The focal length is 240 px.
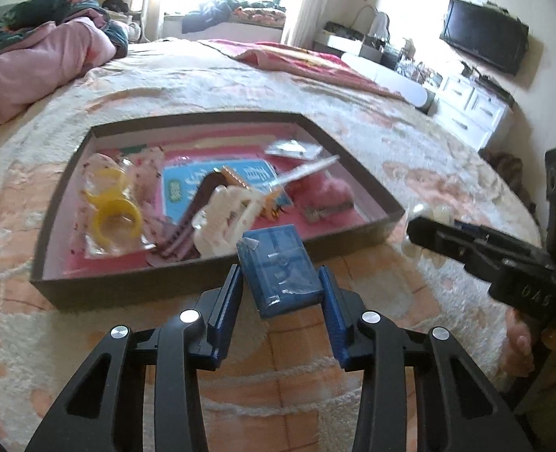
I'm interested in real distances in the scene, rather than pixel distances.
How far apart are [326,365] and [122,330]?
11.8 cm

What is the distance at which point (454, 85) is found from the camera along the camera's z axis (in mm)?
1109

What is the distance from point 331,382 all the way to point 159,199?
0.200 metres

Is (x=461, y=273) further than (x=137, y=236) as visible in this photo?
Yes

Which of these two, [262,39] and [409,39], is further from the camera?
[262,39]

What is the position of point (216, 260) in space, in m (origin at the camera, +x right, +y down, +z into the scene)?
(-0.034, 0.020, 0.129)

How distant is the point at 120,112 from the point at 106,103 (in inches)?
2.97

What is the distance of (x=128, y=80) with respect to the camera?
0.446m

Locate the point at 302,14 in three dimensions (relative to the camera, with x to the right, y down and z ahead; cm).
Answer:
(28.0, -235.3, 189.7)

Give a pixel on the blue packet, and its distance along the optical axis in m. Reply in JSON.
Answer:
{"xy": [279, 268], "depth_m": 0.107}

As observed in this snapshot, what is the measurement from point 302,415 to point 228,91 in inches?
21.14

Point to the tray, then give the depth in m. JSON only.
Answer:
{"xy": [124, 281], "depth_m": 0.111}

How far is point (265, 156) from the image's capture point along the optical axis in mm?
287

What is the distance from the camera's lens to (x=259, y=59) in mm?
627

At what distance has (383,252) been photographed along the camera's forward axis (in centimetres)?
21.2

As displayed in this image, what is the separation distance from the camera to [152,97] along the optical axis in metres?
0.378

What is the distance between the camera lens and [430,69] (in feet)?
4.564

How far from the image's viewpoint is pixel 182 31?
5.726ft

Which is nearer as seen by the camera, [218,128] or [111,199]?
[111,199]
